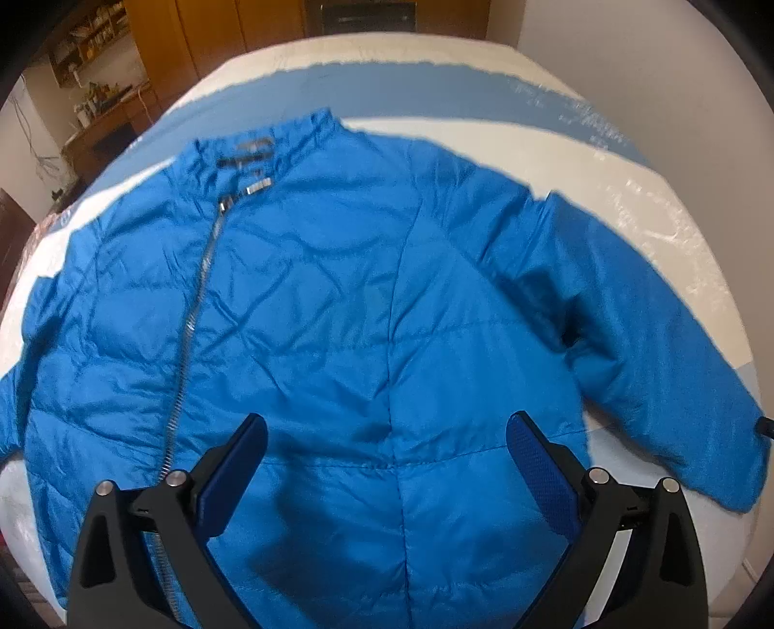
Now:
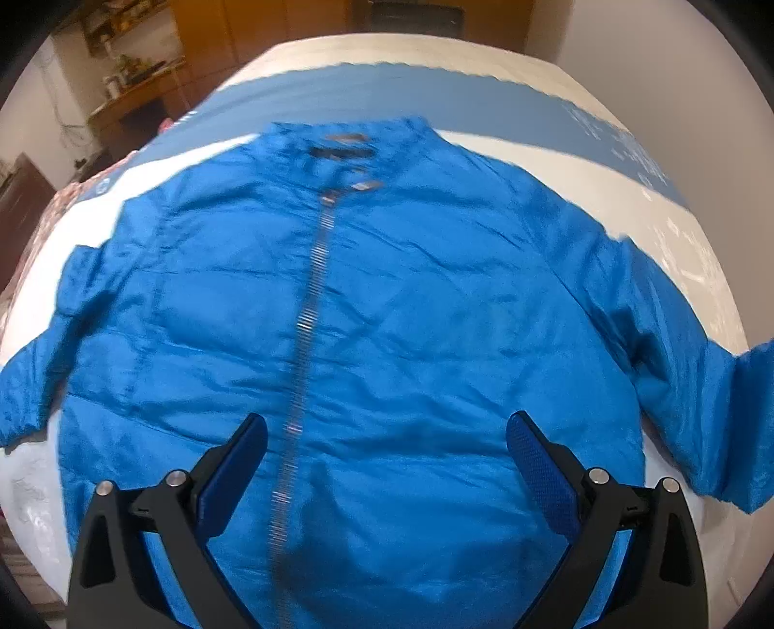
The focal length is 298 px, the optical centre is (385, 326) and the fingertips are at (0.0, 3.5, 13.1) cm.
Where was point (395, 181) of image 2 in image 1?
[284, 178]
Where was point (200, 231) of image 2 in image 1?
[124, 252]
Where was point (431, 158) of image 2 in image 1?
[324, 148]
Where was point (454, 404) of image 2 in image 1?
[309, 401]
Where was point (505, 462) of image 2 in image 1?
[362, 467]
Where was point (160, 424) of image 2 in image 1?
[84, 425]
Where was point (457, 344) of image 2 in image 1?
[322, 334]
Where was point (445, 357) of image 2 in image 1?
[307, 350]
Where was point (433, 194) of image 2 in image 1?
[320, 183]
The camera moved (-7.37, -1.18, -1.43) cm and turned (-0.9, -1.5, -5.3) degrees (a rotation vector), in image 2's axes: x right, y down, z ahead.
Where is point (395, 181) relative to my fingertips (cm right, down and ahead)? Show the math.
In image 1: (284, 178)
Lens distortion: too large to triangulate
Depth by eye ≈ 22.8 cm
Right of the camera ≈ 0.8 cm
Down from the camera ≈ -12.1 cm
From the fingertips = (right, down, depth) - fingertips = (0.8, -12.1, 22.8) - (0.0, 3.5, 13.1) = (0.8, -15.6, 9.7) cm
Between the fingers? no
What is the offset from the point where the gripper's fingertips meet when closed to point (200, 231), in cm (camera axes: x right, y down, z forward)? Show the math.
In image 1: (124, 252)
Lens distortion: too large to triangulate
Depth by eye ≈ 21.1 cm
Right of the camera ≈ -16.0 cm
Down from the camera ≈ -8.3 cm
From the fingertips = (right, down, depth) - fingertips = (-16.0, -8.3, 21.1) - (0.0, 3.5, 13.1) = (-16.0, -11.8, 8.0) cm
Between the fingers? no
